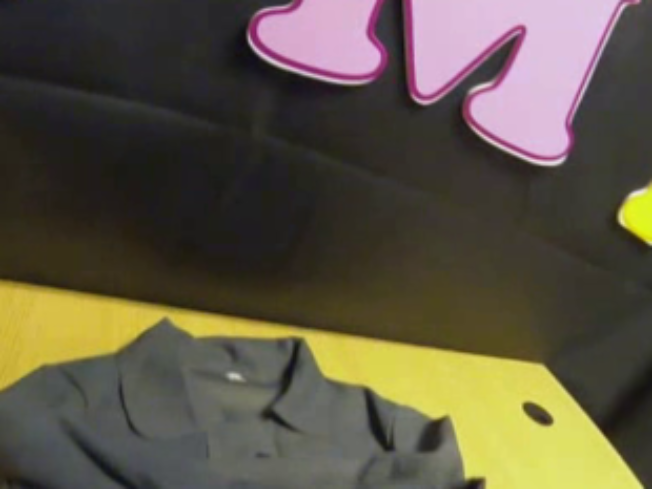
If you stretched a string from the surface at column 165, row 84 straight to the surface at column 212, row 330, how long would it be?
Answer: ~0.300 m
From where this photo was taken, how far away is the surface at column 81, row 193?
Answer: ~0.429 m
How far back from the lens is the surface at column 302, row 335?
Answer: ~0.611 m
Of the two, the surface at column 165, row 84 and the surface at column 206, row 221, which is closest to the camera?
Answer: The surface at column 165, row 84
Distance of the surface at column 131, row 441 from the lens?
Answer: ~0.347 m
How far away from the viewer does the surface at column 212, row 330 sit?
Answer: ~0.556 m
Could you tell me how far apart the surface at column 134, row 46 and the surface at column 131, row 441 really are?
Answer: ~0.336 m
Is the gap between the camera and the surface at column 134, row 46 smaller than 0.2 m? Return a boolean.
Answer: False
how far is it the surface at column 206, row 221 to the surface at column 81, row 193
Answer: ~0.118 m
